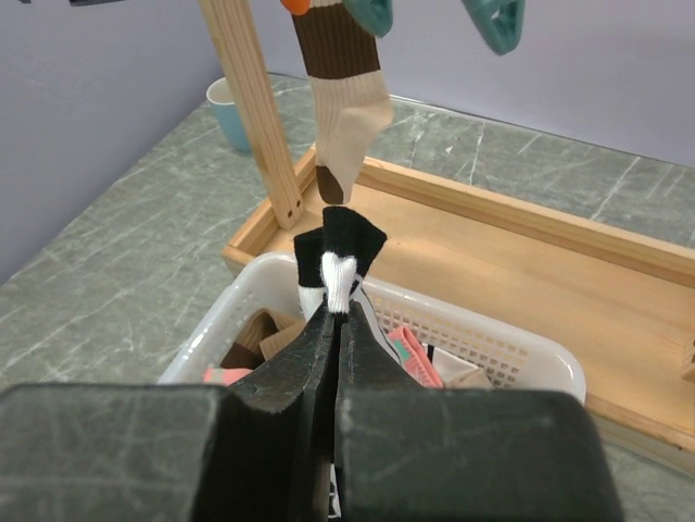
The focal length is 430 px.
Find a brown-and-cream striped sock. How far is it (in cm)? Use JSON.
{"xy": [339, 51], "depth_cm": 36.2}
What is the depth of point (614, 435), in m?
0.409
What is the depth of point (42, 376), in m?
0.528
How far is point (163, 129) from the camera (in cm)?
83.6
